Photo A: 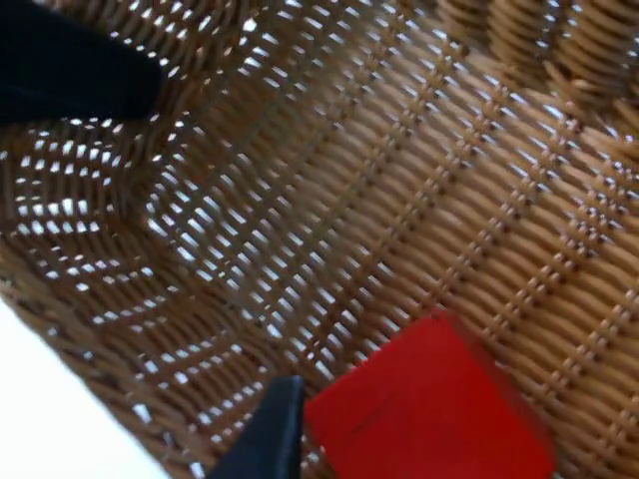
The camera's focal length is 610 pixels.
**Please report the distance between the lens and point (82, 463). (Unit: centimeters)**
37.1 cm

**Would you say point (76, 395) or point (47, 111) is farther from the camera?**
point (76, 395)

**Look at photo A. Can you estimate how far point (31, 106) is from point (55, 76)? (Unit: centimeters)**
1.3 cm

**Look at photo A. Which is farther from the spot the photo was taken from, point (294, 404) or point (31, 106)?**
point (31, 106)

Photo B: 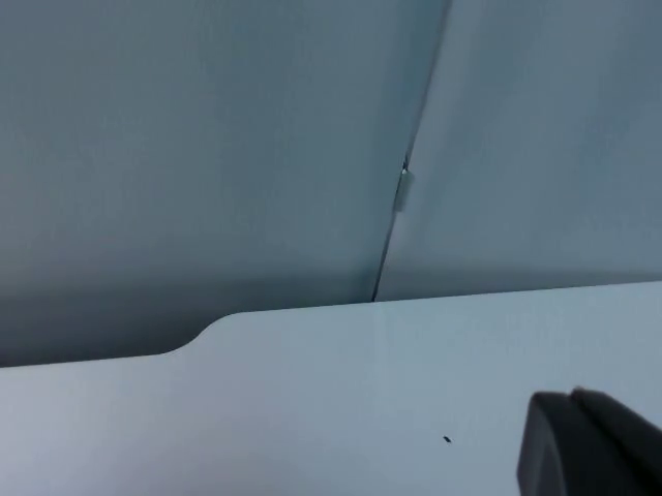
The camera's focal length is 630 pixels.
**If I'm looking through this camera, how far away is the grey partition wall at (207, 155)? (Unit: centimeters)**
40.8 cm

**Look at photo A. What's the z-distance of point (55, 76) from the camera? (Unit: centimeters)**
21.4 cm

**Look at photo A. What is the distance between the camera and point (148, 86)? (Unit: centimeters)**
24.1 cm

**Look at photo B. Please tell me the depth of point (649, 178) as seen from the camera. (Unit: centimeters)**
45.5 cm

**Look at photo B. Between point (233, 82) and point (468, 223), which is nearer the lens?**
point (233, 82)

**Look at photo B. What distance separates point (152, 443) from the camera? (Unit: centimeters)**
45.8 cm

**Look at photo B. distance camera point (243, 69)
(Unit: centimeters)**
35.5 cm

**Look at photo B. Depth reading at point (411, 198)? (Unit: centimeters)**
46.0 cm

